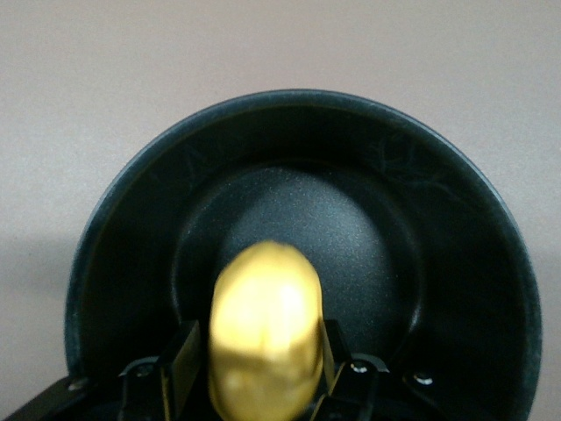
The lateral shift required before the jaws line up with the potato at x=266, y=316 is 0.004 m right.
From the hand camera's perspective, the potato at x=266, y=316 is offset from the gripper centerline by 0.021 m up.
